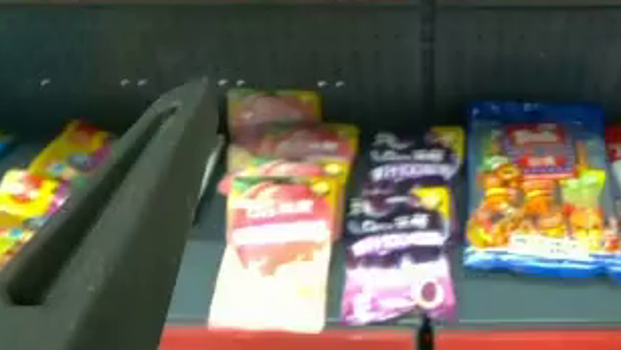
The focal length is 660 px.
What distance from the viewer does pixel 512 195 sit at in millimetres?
667

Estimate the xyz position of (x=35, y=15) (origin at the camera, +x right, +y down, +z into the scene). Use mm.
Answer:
(-299, -179, 779)

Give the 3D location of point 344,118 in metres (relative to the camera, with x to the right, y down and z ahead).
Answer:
(0.048, -0.073, 0.838)

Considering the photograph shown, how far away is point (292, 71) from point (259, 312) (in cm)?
29.4

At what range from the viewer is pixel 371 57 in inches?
30.12

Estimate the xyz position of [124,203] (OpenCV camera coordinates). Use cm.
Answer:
(-2.7, 0.4, 10.5)

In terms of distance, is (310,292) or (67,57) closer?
(310,292)

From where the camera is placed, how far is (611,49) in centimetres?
70.5

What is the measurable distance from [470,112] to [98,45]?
445mm

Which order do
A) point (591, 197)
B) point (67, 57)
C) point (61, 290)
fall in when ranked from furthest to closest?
1. point (67, 57)
2. point (591, 197)
3. point (61, 290)

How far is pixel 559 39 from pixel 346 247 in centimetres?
33.7

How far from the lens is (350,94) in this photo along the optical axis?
80.7 cm

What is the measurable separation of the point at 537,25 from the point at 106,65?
1.681 ft

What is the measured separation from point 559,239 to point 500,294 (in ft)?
0.261

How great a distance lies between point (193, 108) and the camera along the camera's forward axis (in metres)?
0.127

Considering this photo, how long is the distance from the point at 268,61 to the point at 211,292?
275 millimetres

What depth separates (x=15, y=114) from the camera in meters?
0.905

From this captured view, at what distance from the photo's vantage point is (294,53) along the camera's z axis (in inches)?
30.57

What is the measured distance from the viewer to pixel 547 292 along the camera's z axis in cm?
61.7

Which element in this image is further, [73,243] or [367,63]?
[367,63]

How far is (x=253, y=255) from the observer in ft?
2.240

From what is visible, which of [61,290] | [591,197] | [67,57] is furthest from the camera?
[67,57]

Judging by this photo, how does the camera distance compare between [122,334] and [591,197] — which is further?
[591,197]
